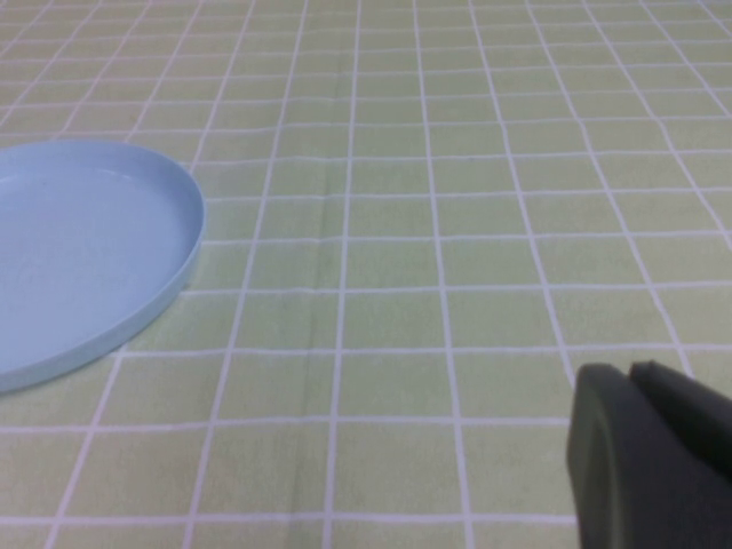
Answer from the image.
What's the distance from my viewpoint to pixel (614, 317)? 304 mm
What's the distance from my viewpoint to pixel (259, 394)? 274 mm
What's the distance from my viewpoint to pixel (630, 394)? 101 mm
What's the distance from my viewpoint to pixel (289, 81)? 463 mm
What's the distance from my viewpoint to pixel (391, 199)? 367 mm
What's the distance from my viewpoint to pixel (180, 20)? 536 mm
